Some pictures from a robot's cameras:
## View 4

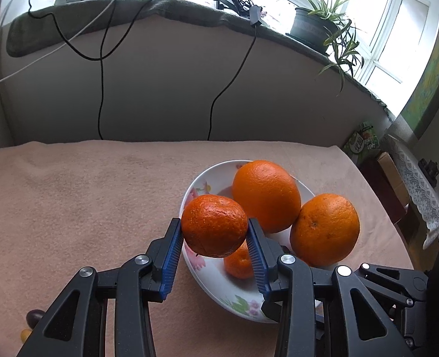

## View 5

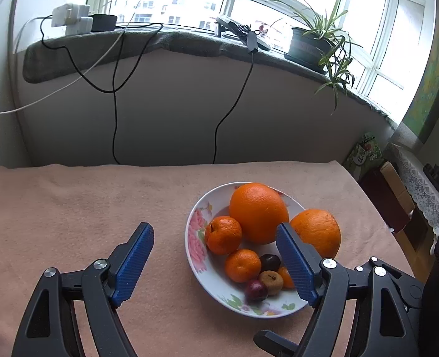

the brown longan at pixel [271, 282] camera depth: 0.168 meters.
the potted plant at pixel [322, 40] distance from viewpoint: 0.343 meters.
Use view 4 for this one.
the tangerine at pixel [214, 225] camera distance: 0.099 meters.
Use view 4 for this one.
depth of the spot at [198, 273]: 0.129 meters.
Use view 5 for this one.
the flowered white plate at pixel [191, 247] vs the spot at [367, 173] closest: The flowered white plate at pixel [191, 247].
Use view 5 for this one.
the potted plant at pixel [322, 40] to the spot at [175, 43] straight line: 0.363 meters.
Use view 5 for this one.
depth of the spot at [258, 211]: 0.199 meters.
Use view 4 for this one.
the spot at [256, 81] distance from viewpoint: 0.377 meters.
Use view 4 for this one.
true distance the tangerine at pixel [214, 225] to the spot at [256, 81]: 0.373 meters.
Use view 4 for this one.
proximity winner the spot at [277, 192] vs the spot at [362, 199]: The spot at [277, 192].
